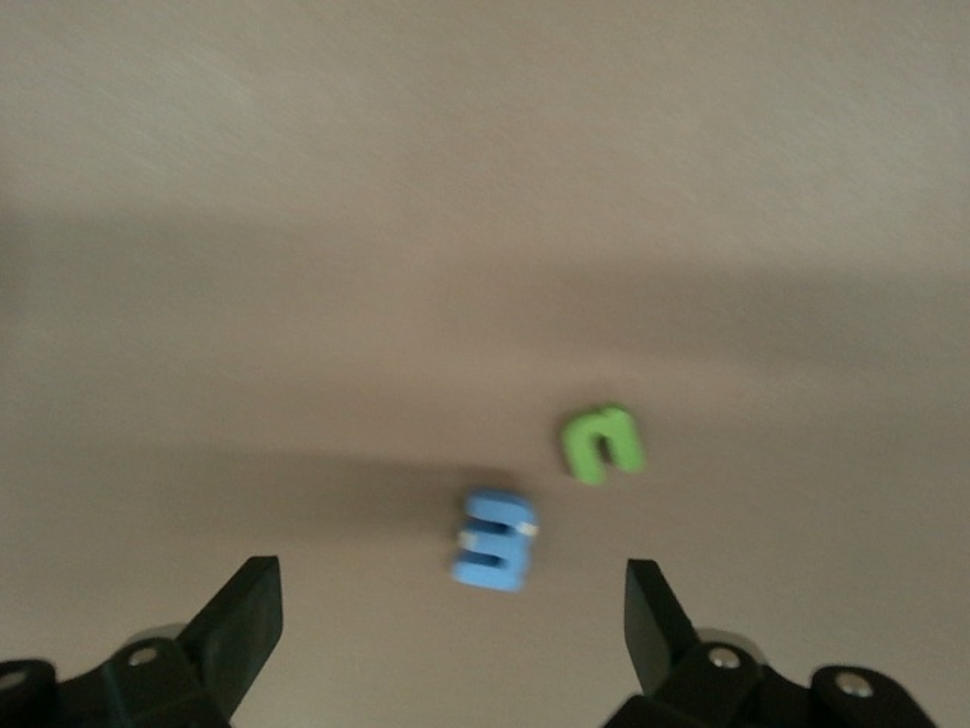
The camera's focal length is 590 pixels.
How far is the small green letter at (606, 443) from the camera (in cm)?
20.5
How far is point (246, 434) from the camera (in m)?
0.208
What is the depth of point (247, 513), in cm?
21.7
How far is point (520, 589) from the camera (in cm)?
22.7
